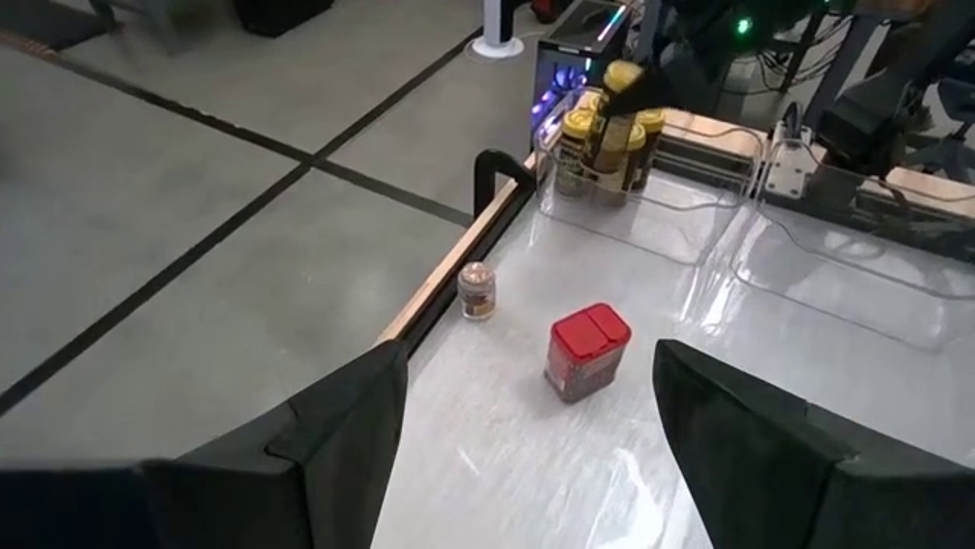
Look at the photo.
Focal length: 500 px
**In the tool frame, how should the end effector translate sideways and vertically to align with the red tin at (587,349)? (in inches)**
right: 2.9 in, then down: 6.0 in

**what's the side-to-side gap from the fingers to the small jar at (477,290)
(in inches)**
left: 1.0 in

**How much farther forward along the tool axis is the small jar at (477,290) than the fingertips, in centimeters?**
39.1 cm

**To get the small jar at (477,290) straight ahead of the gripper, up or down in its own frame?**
down

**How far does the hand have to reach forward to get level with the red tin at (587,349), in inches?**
11.4 in

